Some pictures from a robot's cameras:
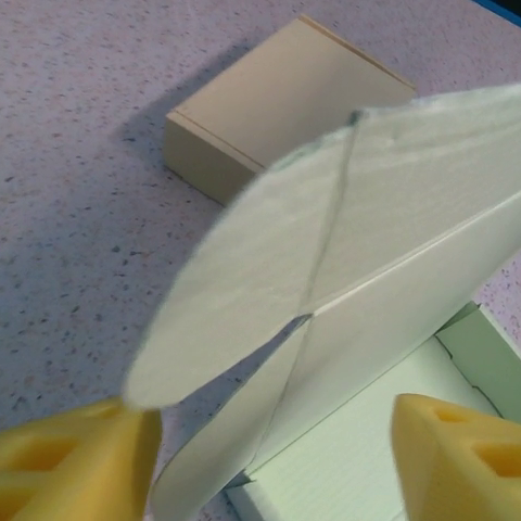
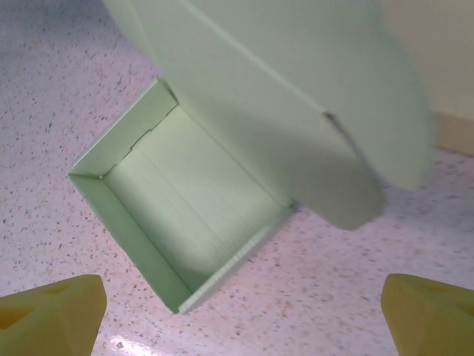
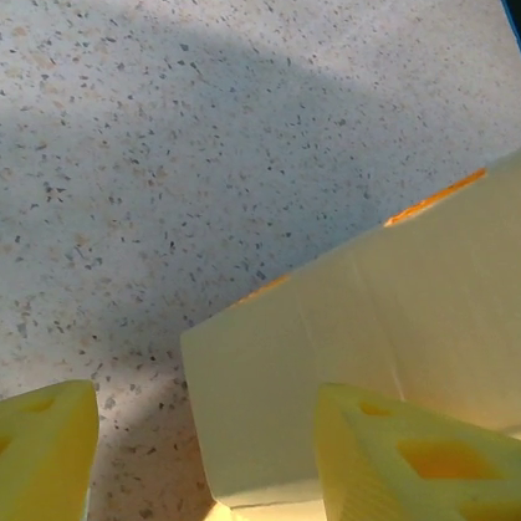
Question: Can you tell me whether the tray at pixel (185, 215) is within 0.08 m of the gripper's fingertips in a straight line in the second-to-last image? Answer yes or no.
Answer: No

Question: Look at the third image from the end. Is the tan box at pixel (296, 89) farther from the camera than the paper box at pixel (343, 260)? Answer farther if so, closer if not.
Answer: farther

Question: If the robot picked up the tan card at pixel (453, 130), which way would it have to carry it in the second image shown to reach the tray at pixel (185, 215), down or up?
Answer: down

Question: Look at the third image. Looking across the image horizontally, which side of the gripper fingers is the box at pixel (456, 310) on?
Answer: right

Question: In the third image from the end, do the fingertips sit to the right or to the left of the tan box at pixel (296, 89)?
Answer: left

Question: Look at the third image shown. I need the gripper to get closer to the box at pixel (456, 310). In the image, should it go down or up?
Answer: up

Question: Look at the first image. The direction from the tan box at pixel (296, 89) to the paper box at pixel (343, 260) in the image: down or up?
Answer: down

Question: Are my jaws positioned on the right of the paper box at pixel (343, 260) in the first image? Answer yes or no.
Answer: No

